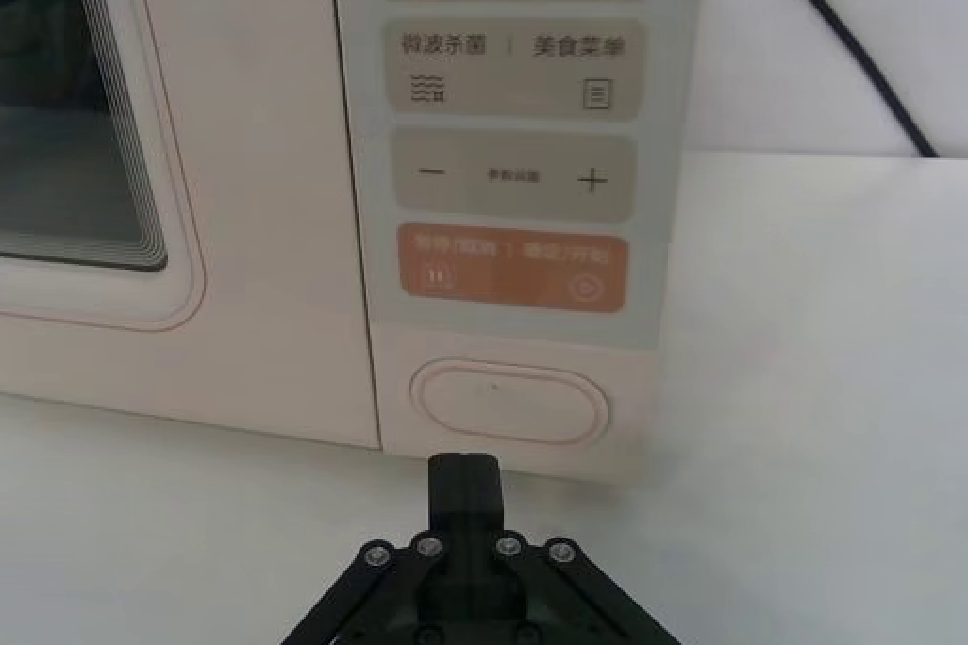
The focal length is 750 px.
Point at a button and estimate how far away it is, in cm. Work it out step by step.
Position in the image: (484, 400)
Endpoints: (413, 392), (608, 414)
Span in pixels = √((608 - 413)² + (414 - 392)²) = 196 px
Real span ≈ 5.6 cm
Depth = focal length × real span / span in pixels = 750 × 5.6 / 196 = 21.4 cm
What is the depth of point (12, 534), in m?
0.233
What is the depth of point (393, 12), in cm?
16.4
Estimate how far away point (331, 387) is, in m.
0.226
